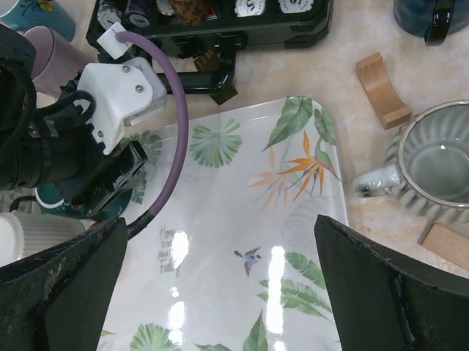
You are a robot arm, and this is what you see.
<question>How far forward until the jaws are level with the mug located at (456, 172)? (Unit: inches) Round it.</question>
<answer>approx. 5 inches</answer>
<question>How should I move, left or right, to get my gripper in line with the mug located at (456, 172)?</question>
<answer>right</answer>
